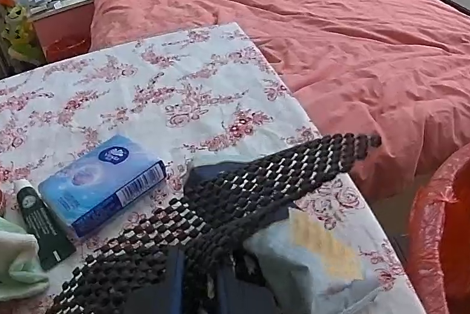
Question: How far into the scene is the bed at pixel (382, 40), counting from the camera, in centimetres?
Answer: 96.0 centimetres

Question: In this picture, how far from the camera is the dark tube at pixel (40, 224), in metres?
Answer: 0.225 metres

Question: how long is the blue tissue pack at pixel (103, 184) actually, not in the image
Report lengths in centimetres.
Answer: 7.4 centimetres

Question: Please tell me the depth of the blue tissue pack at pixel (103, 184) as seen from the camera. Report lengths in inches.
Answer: 9.0 inches

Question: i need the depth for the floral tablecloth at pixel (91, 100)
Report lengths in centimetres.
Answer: 35.3 centimetres

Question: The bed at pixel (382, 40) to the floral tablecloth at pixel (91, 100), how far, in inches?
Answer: 37.2 inches

